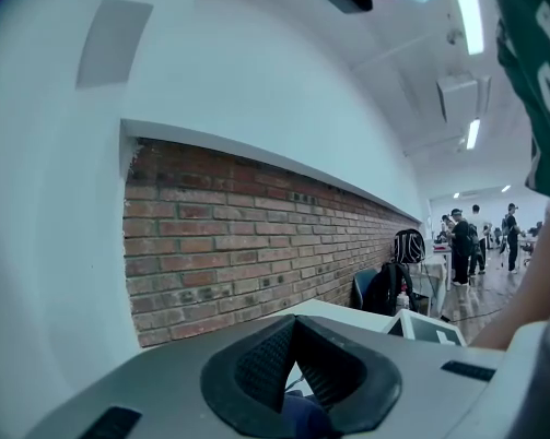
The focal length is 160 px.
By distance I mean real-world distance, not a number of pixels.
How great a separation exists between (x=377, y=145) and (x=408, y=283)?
4.730 ft

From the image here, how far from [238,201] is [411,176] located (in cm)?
406.7

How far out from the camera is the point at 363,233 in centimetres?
133.8

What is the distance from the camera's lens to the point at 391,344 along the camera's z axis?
54 mm

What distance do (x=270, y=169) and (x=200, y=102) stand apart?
42.7 cm

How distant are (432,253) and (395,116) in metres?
2.401

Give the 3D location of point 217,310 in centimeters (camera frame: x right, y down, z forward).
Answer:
(-22.4, 33.6, 55.3)

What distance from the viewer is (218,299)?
0.565m

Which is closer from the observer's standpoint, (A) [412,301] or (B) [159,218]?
(B) [159,218]

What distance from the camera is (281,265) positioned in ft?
2.507

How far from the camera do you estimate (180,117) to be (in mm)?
442

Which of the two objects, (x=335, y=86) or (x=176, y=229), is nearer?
(x=176, y=229)

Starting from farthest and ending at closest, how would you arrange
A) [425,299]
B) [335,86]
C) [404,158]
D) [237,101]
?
1. [404,158]
2. [425,299]
3. [335,86]
4. [237,101]

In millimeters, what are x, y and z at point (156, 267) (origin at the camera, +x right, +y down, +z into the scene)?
(-387, 145, 471)

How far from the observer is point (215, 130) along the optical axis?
508mm

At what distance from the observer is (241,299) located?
616mm

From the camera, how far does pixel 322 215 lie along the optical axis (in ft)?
3.298

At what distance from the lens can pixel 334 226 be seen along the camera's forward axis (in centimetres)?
107.2

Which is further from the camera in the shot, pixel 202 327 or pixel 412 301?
pixel 412 301

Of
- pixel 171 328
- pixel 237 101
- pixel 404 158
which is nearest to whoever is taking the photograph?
pixel 171 328

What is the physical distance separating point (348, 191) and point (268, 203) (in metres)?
0.790

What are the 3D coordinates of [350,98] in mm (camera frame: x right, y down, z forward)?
(686, -1179, 1320)

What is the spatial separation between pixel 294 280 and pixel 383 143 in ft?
6.564
